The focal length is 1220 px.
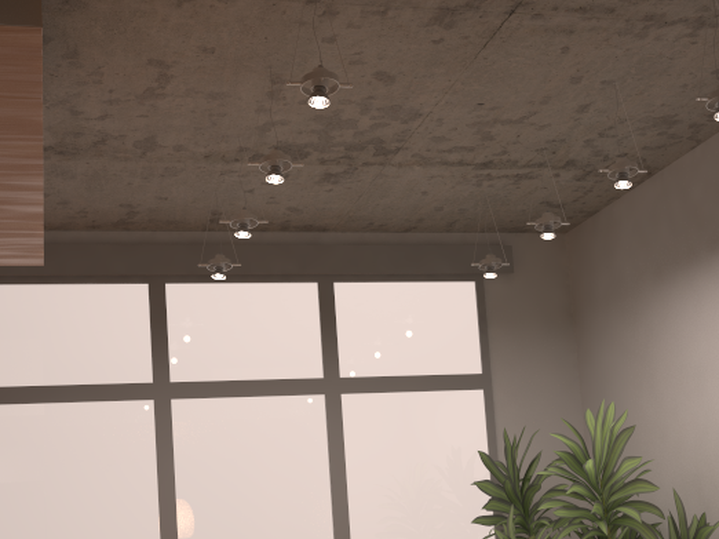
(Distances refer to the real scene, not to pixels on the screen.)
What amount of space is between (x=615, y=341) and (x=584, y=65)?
8.02ft

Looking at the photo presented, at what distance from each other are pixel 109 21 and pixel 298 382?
3.16m

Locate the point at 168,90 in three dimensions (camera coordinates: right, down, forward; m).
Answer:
(-0.80, -0.74, 5.23)

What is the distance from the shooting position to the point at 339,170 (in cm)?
640

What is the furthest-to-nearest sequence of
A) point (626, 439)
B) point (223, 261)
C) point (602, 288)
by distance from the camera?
point (602, 288), point (223, 261), point (626, 439)

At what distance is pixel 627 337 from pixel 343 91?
8.71 ft

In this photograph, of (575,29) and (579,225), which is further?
(579,225)

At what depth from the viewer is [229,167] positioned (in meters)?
6.25

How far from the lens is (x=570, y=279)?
788 cm

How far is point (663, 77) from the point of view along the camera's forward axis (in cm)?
545

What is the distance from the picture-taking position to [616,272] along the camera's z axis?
7.26 meters

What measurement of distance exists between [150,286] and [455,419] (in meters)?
2.01

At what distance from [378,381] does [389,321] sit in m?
0.38

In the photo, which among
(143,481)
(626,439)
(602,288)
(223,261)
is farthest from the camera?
(602,288)

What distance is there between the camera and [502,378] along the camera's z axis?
761cm

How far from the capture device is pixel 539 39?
497 cm

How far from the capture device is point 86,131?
5.63 m

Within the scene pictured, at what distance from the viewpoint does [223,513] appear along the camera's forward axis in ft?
22.9

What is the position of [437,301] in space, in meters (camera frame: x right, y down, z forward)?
(0.49, 0.20, 7.62)

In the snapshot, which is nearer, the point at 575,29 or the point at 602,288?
the point at 575,29

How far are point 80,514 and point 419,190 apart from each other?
8.64 feet

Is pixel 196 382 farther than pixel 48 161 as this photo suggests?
Yes

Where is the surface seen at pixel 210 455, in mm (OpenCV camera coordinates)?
(-874, 1084, 7031)
